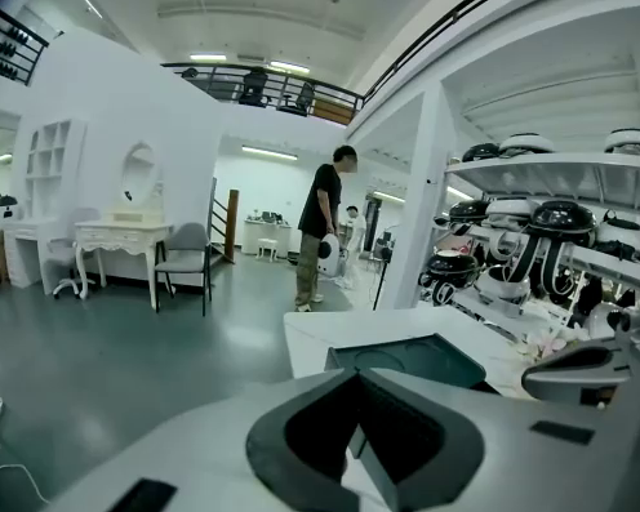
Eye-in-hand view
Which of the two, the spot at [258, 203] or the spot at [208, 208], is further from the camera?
the spot at [258, 203]
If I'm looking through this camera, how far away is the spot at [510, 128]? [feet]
4.6 feet
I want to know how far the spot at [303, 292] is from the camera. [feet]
6.9 feet
